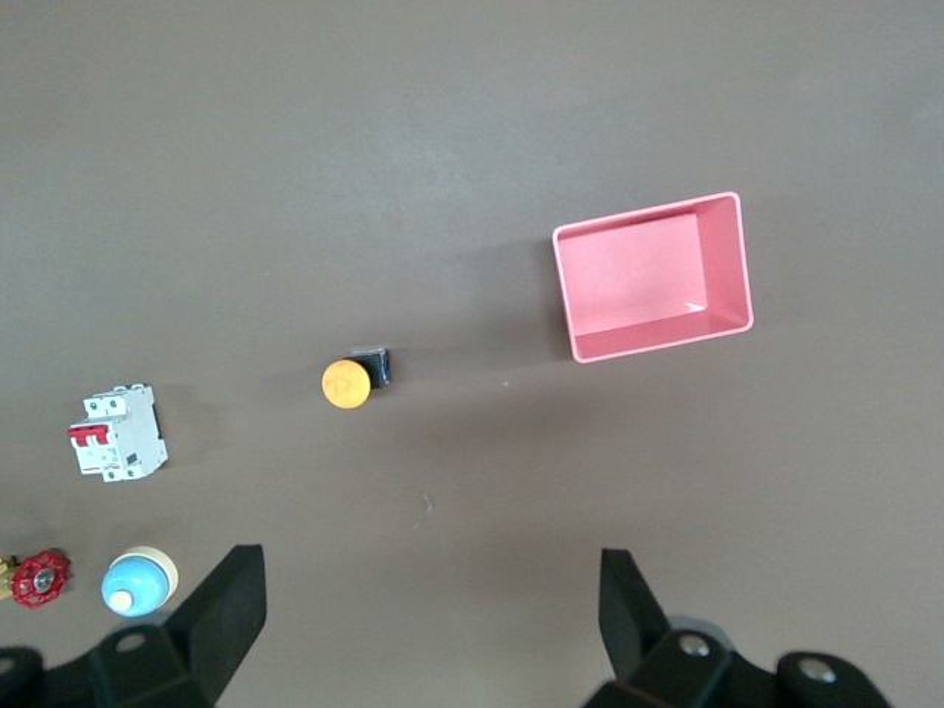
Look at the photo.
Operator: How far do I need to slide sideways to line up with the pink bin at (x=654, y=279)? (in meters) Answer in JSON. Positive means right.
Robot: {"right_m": 0.174}
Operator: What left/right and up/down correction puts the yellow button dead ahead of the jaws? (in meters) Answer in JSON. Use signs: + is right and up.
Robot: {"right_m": -0.087, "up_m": 0.006}
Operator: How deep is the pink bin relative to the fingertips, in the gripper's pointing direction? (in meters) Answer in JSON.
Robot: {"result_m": 0.357}
